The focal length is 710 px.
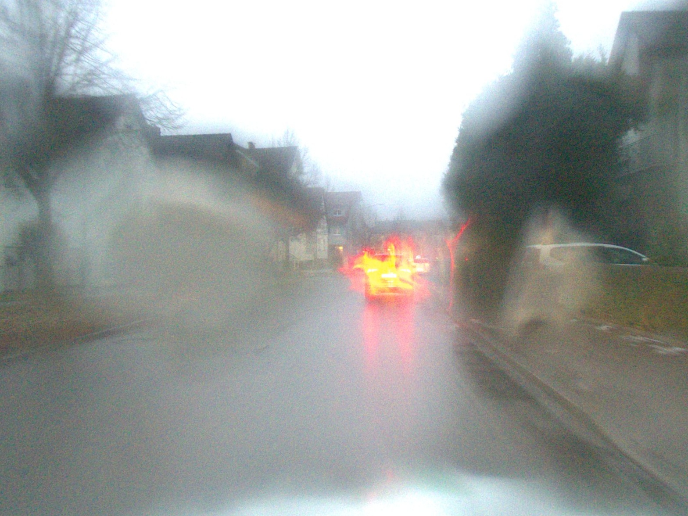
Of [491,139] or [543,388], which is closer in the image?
[543,388]

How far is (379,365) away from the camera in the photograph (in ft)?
32.0

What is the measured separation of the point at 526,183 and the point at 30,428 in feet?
56.7

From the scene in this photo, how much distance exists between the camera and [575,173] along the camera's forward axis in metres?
21.0

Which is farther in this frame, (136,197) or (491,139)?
(136,197)

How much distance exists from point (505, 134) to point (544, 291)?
17.2 feet

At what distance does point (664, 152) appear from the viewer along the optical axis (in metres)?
25.6

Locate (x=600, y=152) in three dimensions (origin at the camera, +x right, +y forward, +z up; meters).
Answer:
(7.66, 20.86, 3.00)

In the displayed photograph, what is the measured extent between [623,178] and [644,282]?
1507cm

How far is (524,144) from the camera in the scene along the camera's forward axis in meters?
21.3

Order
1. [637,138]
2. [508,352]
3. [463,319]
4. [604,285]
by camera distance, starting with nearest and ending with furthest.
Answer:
[508,352], [604,285], [463,319], [637,138]

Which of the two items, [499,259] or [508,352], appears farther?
[499,259]

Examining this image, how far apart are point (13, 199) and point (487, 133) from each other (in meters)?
25.4

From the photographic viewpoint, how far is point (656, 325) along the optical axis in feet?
36.6

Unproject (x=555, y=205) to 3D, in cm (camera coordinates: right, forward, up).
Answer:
(642, 2126, 151)

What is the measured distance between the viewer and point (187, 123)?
61.3 feet

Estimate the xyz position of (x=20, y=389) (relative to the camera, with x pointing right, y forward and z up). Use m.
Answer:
(-3.82, 8.54, -1.48)

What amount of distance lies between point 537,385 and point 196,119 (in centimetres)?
1320

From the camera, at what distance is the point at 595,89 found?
20728 millimetres

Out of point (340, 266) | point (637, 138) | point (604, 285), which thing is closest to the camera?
point (604, 285)

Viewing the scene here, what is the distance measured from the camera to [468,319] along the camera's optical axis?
15.9 metres

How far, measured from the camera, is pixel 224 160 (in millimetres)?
37484

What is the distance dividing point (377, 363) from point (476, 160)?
1392cm
